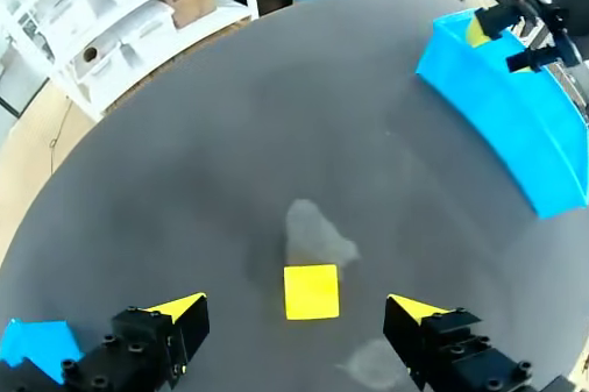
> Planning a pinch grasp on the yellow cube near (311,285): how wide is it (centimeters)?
2.9 cm
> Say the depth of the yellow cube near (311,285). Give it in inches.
5.0 in
